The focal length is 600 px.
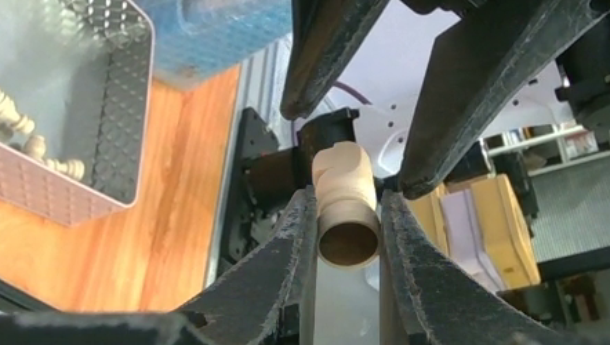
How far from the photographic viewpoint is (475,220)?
0.872 meters

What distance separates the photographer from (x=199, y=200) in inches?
22.60

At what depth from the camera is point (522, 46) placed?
0.168 m

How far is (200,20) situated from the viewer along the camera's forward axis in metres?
0.494

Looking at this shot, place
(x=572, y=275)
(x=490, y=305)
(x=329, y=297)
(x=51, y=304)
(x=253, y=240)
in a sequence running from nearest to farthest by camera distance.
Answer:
1. (x=490, y=305)
2. (x=51, y=304)
3. (x=253, y=240)
4. (x=329, y=297)
5. (x=572, y=275)

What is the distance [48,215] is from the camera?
0.406m

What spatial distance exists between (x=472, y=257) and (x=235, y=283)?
81.0 cm

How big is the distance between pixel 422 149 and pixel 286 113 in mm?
45

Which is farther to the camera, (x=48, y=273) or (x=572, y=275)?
(x=572, y=275)

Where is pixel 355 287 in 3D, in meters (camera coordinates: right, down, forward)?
(0.074, 0.164, 0.866)

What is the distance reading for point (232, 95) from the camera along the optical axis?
690 millimetres

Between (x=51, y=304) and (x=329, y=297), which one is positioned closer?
(x=51, y=304)

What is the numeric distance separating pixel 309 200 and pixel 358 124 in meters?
0.455

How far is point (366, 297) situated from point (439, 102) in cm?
73.9

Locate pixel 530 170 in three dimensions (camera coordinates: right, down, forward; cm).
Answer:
(188.6, -1.7, 484.2)

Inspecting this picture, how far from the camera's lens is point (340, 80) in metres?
0.956

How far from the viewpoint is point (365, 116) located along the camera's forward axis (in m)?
0.579

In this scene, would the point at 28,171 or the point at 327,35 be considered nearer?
the point at 327,35

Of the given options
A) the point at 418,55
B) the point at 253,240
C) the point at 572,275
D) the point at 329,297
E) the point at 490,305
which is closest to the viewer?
the point at 490,305

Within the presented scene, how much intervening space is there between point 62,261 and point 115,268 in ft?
0.158

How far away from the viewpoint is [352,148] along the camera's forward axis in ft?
0.560

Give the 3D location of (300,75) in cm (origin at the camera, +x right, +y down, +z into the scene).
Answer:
(-0.1, -2.7, 16.4)

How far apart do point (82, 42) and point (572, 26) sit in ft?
1.322
